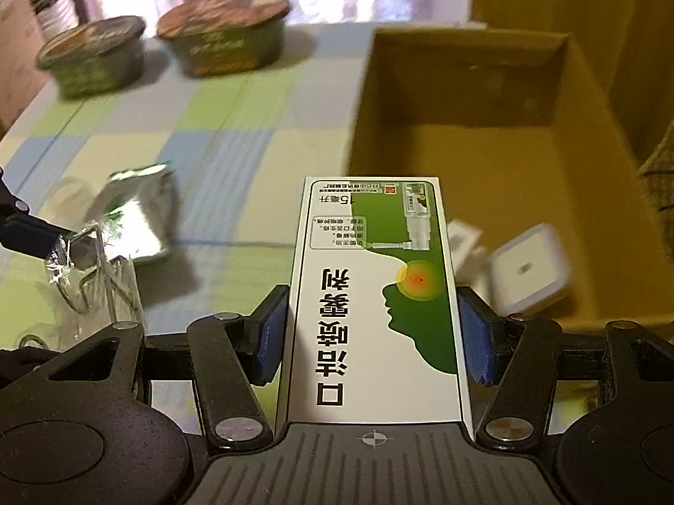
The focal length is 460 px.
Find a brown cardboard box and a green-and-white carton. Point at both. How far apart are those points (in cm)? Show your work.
Brown cardboard box: at (506, 116), depth ~ 52.2 cm
Green-and-white carton: at (373, 330), depth ~ 12.5 cm
Difference across the image ~ 19.6 cm
Depth difference = 52.2 - 12.5 = 39.7 cm
Distance = sqrt(difference across the image**2 + depth difference**2) = sqrt(19.6**2 + 39.7**2) = 44.3 cm
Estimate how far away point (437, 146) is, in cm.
51.9
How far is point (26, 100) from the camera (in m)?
1.156
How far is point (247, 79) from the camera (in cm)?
63.9
